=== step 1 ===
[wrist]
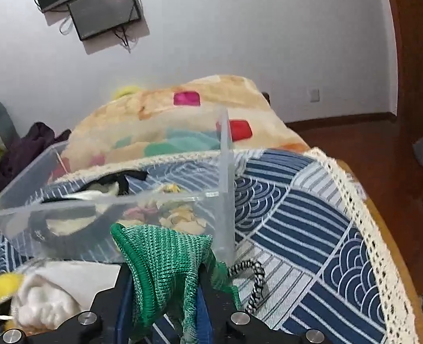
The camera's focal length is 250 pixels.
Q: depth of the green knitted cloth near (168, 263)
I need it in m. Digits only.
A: 0.101
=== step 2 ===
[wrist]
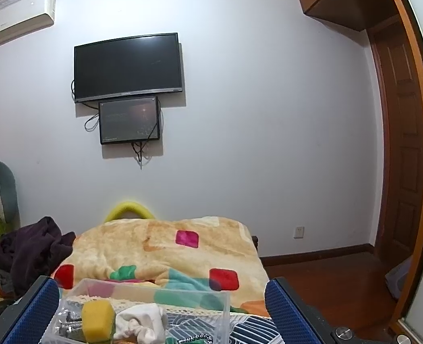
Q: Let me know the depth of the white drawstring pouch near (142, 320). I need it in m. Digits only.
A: 0.261
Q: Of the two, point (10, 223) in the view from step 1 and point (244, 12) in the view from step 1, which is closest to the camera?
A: point (10, 223) in the view from step 1
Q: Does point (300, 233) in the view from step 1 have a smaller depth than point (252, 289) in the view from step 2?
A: Yep.
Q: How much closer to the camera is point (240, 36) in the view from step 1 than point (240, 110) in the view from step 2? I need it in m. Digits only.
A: 0.269
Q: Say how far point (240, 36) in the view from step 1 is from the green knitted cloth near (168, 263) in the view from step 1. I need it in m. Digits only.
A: 1.618
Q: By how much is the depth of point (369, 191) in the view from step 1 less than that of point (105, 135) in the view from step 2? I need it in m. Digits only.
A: 0.357
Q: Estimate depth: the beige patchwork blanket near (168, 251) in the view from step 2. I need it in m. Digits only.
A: 0.763
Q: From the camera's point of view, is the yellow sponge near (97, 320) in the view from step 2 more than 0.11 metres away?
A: Yep.
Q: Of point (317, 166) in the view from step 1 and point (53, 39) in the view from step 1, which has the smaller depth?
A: point (317, 166) in the view from step 1
